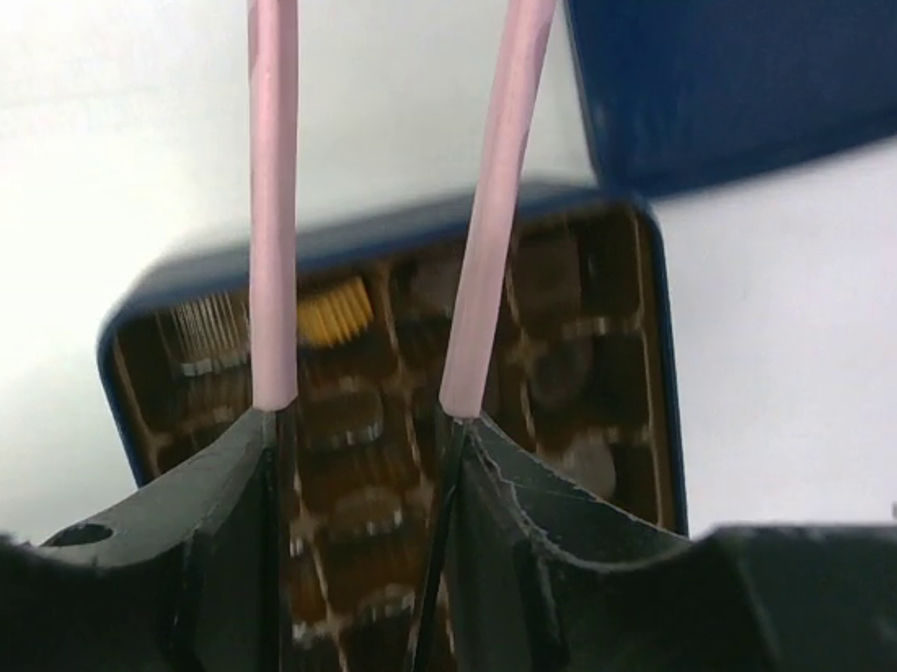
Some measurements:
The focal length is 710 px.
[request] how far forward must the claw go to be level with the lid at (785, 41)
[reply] 18 cm ahead.
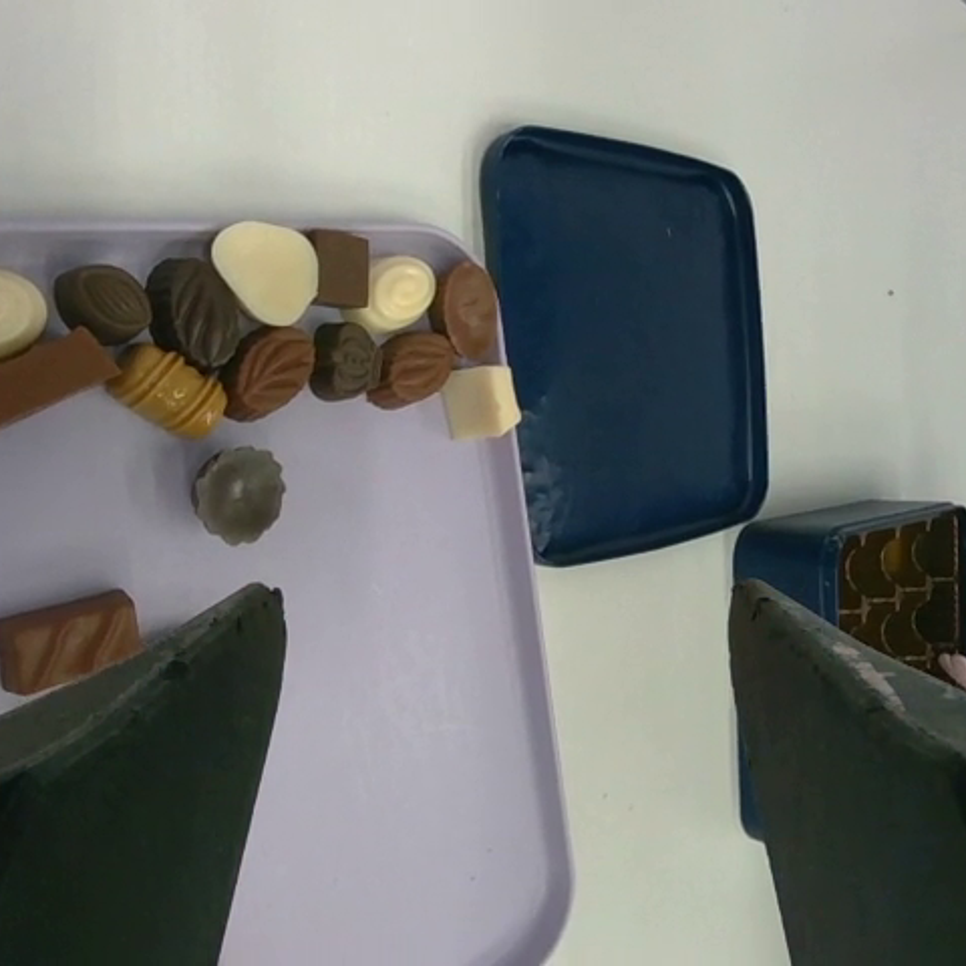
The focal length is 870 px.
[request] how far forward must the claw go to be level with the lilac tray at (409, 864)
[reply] 2 cm ahead.
